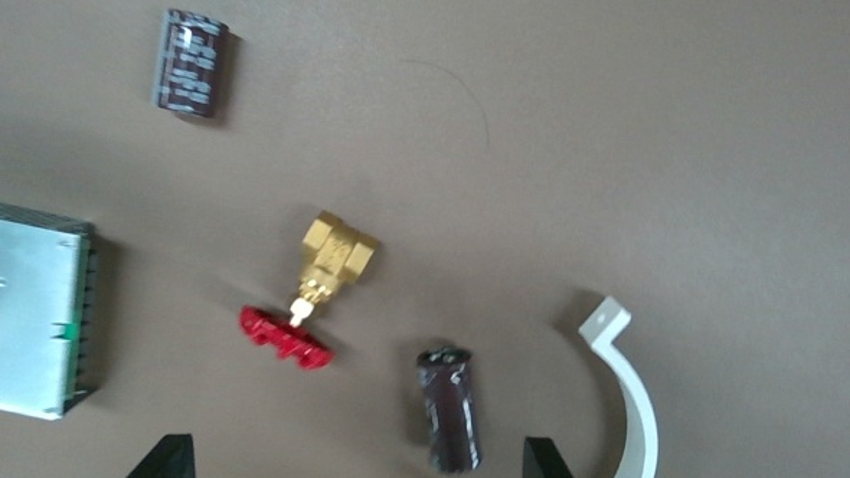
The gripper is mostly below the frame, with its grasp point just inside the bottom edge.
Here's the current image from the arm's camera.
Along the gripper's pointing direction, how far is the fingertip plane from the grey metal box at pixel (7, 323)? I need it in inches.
4 in forward.
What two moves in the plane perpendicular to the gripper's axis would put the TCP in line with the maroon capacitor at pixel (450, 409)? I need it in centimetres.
The gripper should go 4 cm to the right and 3 cm down.
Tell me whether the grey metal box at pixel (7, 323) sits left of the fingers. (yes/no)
yes
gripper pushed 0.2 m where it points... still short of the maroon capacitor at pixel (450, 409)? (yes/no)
no
